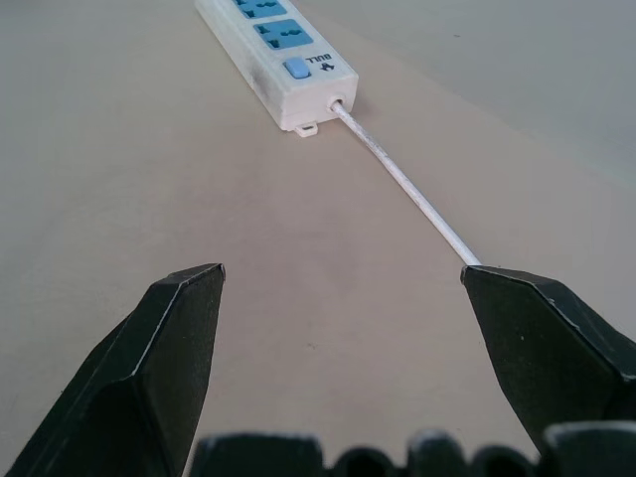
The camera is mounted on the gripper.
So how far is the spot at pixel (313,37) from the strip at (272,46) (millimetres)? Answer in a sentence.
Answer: The direct distance between the spot at pixel (313,37) and the strip at (272,46) works out to 31 millimetres.
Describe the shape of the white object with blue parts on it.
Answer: It is a long rectangular box.
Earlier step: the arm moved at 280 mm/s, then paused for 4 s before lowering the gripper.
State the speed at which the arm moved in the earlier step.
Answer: 280 mm/s
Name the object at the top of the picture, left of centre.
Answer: It is a white power strip with blue sockets.
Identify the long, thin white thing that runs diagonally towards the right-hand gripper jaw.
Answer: It is a power cable.
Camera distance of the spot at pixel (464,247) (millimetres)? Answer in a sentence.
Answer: The scene depth at the spot at pixel (464,247) is 235 millimetres.
